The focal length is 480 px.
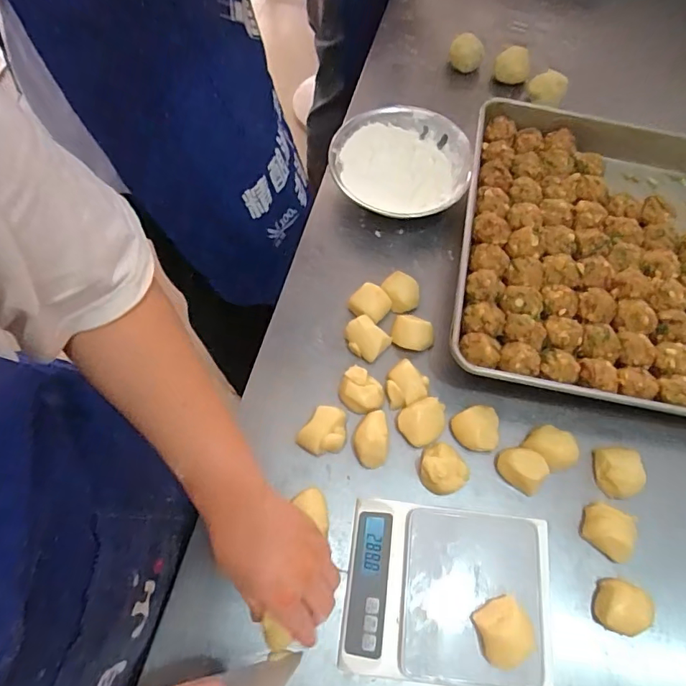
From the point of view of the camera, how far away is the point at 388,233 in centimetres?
65.3

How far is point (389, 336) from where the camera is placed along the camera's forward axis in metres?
0.561

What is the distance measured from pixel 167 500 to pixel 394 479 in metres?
0.226

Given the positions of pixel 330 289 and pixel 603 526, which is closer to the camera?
pixel 603 526

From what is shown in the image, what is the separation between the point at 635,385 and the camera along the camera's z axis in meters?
0.504

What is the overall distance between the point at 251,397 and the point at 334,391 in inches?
3.82

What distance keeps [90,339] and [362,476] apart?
30.3 cm

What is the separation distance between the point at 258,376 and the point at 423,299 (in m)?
0.225

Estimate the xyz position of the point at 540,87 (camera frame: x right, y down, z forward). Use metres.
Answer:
(0.305, -0.395, 0.729)

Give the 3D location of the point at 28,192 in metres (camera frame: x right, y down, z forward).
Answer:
(-0.162, -0.078, 0.258)

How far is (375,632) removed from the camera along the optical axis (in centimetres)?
44.0

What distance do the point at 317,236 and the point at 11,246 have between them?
44.9 cm

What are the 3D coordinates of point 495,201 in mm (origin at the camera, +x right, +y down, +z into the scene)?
(190, -176, 591)

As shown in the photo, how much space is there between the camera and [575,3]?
0.913 metres

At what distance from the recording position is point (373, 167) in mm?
665

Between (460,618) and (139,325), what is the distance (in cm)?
37.1

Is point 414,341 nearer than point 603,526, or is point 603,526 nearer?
point 603,526

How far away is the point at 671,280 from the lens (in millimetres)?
565

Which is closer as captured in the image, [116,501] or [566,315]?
[116,501]

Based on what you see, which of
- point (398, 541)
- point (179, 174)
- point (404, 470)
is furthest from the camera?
point (179, 174)

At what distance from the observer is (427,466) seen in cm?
49.4

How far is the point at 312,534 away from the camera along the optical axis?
42.5 cm

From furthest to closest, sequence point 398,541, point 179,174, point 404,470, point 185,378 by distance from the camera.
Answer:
1. point 179,174
2. point 404,470
3. point 398,541
4. point 185,378
